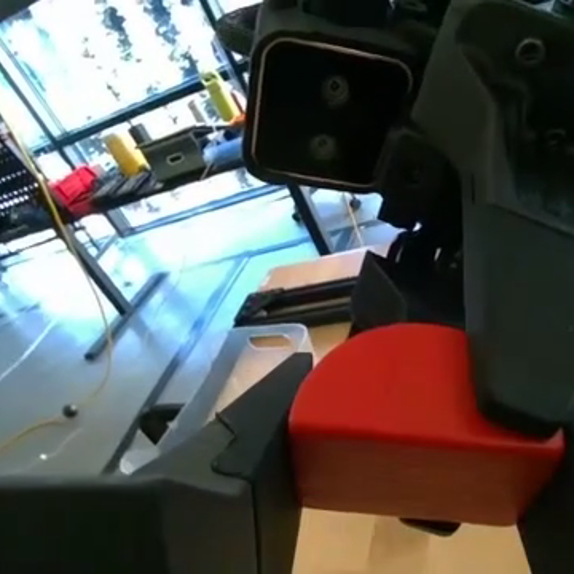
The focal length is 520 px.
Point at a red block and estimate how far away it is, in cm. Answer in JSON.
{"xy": [396, 423], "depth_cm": 7.7}
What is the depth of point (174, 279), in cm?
334.9
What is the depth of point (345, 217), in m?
3.10
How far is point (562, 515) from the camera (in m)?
0.07
